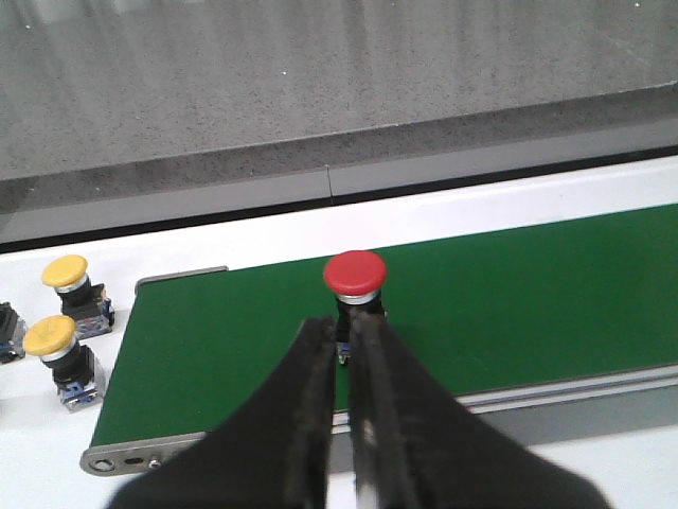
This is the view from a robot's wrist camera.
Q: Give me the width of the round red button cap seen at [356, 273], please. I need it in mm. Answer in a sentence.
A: To grasp the round red button cap seen at [356, 273], the gripper must open about 39 mm.
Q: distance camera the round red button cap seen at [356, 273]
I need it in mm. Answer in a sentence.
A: The distance from the camera to the round red button cap seen at [356, 273] is 327 mm.
